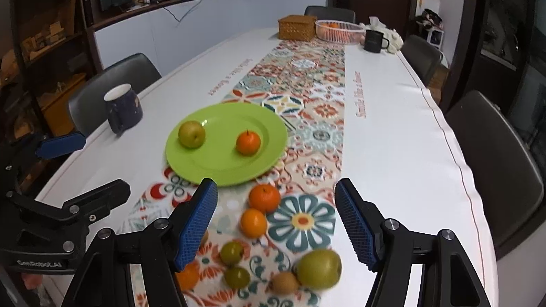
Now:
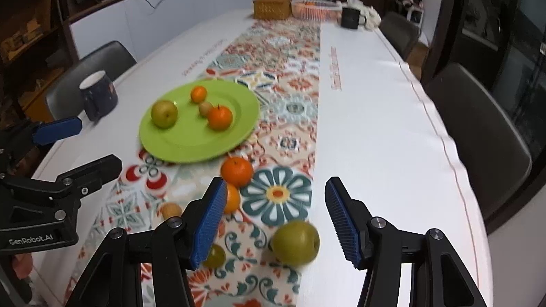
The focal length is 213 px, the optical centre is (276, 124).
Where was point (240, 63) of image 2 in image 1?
[266, 85]
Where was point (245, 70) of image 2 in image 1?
[271, 93]
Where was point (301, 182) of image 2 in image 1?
[325, 210]
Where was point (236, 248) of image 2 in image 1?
[260, 271]
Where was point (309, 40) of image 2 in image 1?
[334, 64]
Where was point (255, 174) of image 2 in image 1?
[282, 201]
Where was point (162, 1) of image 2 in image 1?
[187, 15]
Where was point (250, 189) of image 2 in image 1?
[276, 215]
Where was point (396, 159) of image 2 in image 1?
[416, 189]
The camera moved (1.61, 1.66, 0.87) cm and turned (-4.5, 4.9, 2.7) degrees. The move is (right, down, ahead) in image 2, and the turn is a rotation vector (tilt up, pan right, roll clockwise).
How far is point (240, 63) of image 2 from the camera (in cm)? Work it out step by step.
Match in image 1: (266, 85)
Lens distortion: small
Without the rotation = (266, 85) rotated by (4.5, -4.9, -2.7) degrees = (245, 68)
Shift in x = 245 - 240 = 5 px, too small to triangulate
Depth by eye ≈ 54.5 cm
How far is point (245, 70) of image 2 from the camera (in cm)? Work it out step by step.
Match in image 1: (271, 93)
Lens distortion: small
Without the rotation = (271, 93) rotated by (4.5, -4.9, -2.7) degrees = (251, 76)
Shift in x = 251 - 245 = 6 px, too small to triangulate
Depth by eye ≈ 51.2 cm
